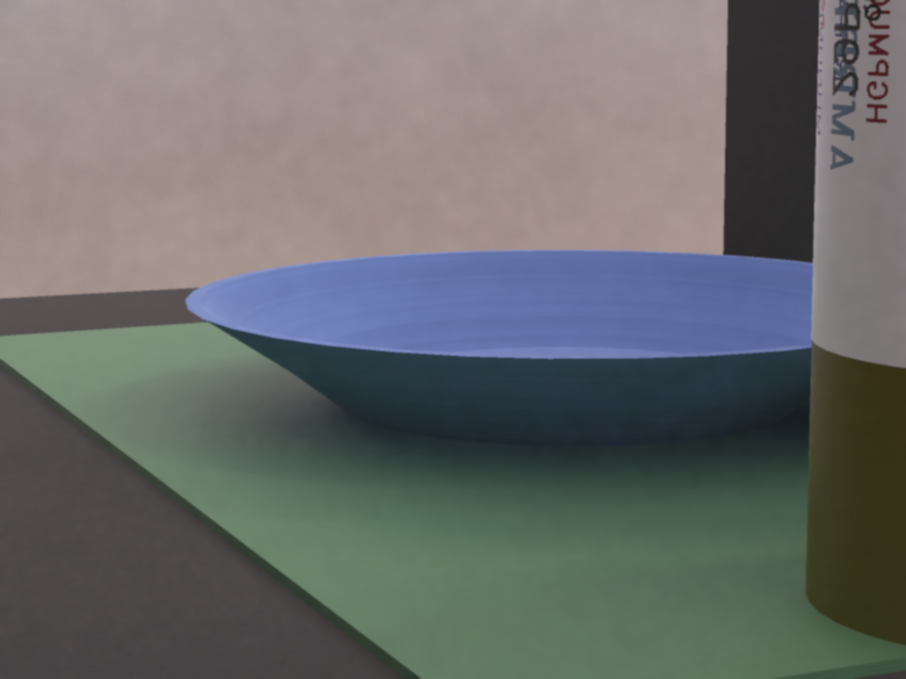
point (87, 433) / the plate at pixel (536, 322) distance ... 5.3 in
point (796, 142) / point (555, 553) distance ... 13.1 in
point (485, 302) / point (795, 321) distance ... 3.2 in
